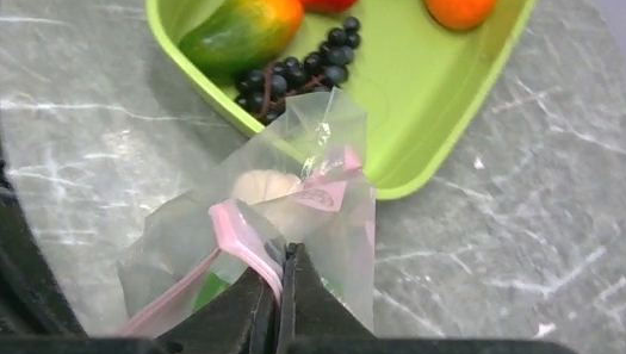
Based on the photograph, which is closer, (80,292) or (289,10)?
(80,292)

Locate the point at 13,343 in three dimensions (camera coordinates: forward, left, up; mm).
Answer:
(33, 20, -11)

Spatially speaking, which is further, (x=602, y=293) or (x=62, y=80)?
(x=602, y=293)

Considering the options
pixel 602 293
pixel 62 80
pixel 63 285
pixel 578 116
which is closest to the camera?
pixel 63 285

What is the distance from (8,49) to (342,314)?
45.0cm

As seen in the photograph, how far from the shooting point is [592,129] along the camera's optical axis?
60.1cm

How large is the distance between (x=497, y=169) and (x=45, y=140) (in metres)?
0.434

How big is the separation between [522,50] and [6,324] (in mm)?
614

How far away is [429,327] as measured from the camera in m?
0.479

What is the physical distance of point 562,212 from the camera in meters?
0.558

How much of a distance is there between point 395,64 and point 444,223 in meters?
0.169

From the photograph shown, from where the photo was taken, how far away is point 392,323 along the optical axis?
0.469m

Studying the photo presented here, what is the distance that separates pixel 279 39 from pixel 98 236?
8.94 inches

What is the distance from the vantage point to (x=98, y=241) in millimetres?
413

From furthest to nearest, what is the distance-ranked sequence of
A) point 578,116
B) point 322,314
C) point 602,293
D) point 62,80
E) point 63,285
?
point 578,116 → point 602,293 → point 62,80 → point 63,285 → point 322,314

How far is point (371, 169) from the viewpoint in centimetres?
49.4

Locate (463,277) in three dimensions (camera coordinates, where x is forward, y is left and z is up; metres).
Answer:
(0.502, -0.146, -0.097)

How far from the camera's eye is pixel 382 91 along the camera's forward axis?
0.523 m

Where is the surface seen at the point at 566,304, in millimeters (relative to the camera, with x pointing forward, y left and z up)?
(530, -261, -131)

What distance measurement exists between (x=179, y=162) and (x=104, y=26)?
14.1 cm

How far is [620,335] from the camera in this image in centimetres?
54.0

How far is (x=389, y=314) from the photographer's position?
1.542 feet

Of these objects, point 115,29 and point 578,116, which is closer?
point 115,29
